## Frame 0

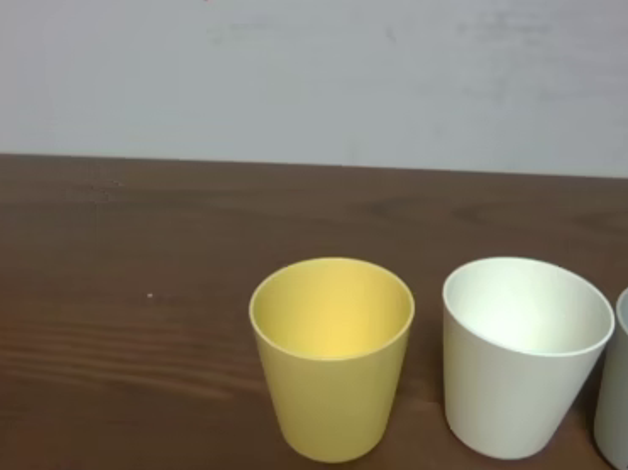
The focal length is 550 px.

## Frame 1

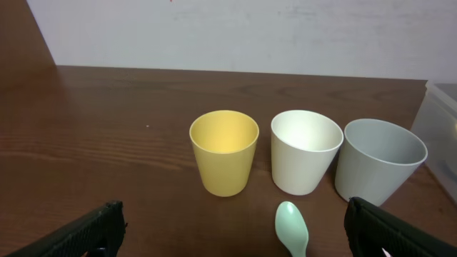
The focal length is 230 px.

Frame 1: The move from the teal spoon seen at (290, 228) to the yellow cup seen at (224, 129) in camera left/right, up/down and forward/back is 7.0 centimeters left, 10.2 centimeters up and 5.3 centimeters forward.
